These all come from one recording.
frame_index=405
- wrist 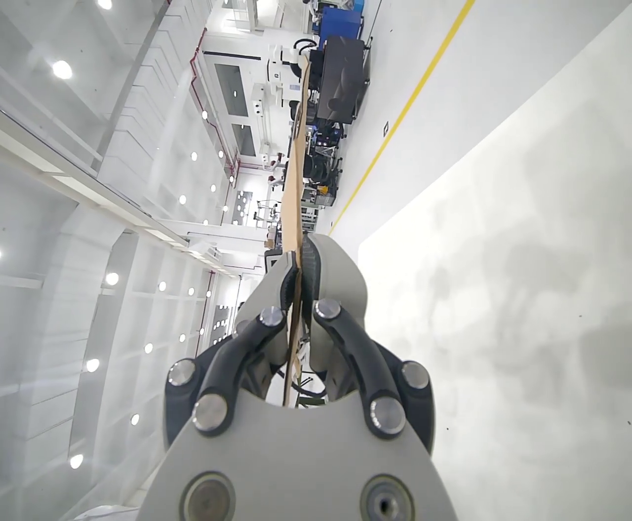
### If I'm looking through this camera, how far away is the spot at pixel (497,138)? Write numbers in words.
twenty-six centimetres

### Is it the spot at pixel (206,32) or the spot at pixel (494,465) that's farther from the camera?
the spot at pixel (206,32)

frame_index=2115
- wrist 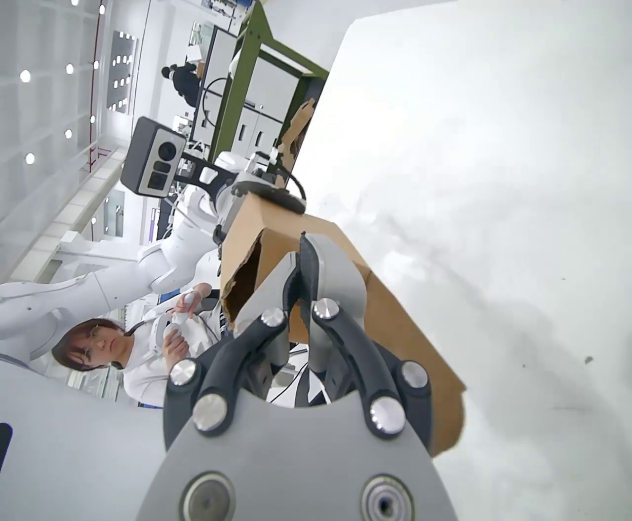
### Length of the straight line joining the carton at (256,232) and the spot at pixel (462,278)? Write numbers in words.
twenty-two centimetres

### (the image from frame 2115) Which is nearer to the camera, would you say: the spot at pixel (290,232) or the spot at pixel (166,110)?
the spot at pixel (290,232)

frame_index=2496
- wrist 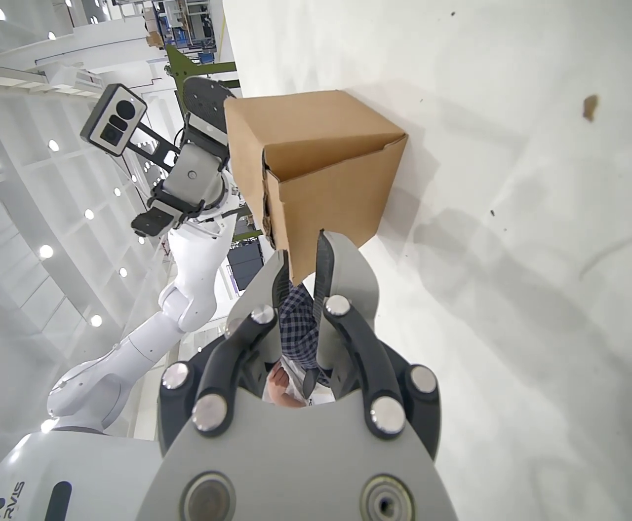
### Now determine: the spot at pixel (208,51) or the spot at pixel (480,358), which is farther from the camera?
the spot at pixel (208,51)

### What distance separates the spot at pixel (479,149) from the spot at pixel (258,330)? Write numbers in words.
ten centimetres

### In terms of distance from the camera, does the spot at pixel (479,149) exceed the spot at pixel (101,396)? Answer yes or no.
no

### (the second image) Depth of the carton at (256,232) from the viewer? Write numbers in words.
fourteen centimetres

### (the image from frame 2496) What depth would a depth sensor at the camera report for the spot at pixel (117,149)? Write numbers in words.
twenty-three centimetres

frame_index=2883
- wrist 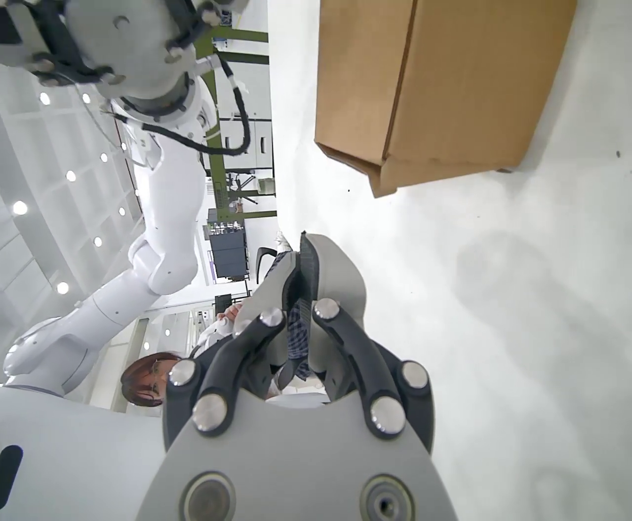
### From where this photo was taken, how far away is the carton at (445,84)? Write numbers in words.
eight centimetres

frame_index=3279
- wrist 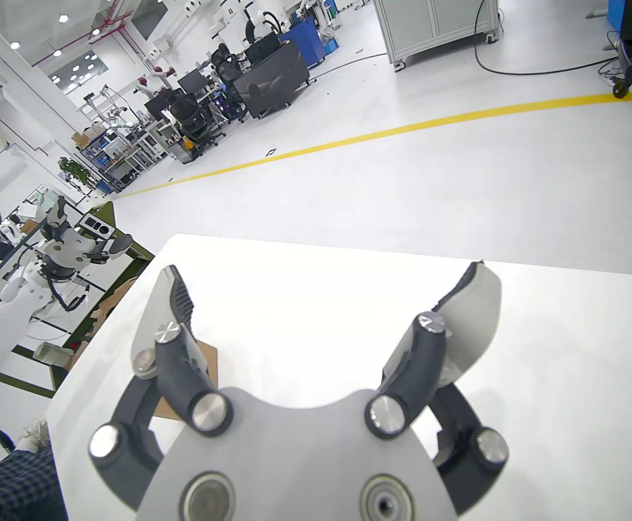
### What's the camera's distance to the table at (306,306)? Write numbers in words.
thirty-five centimetres

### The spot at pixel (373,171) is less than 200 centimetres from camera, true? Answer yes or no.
yes

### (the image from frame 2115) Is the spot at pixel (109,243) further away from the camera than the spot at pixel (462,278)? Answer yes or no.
yes

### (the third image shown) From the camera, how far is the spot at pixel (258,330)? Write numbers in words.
eight centimetres

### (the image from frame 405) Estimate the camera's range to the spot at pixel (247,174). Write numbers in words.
seven hundred sixty-two centimetres

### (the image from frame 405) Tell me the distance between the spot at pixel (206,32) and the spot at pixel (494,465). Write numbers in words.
seven hundred seventy centimetres

